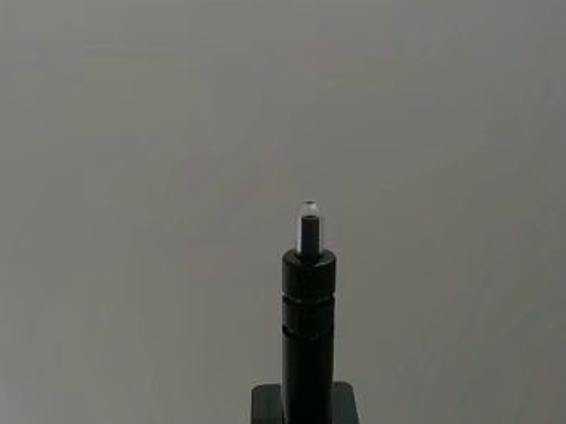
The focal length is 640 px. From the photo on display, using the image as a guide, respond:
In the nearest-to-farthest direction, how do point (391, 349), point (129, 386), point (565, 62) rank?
1. point (565, 62)
2. point (391, 349)
3. point (129, 386)

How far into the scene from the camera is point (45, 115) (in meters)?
0.468

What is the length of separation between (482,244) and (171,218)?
203mm

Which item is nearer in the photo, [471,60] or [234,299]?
[471,60]

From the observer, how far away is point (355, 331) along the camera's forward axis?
0.384 meters

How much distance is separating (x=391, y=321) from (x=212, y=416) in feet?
0.468

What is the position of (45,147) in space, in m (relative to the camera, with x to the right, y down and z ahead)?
(-0.175, -0.048, 0.469)

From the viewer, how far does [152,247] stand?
0.439 m

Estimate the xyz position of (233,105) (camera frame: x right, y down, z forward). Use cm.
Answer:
(-3.2, -6.9, 41.1)

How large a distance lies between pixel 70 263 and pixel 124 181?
0.078 metres

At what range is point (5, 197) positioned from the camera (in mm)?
486

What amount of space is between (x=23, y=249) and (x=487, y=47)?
358 millimetres

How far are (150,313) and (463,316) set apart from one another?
212 mm

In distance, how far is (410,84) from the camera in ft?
1.191

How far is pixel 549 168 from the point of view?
33.4 centimetres

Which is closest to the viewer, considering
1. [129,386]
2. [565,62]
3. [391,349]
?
[565,62]

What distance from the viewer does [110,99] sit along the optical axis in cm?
44.6

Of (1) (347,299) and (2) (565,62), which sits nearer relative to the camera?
(2) (565,62)

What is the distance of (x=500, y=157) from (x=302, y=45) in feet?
0.447

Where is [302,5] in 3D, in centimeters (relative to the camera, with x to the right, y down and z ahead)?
(1.2, -12.6, 38.8)

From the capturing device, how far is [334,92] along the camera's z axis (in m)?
0.382

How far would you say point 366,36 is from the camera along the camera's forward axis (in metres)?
0.372

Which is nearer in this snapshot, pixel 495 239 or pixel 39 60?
pixel 495 239
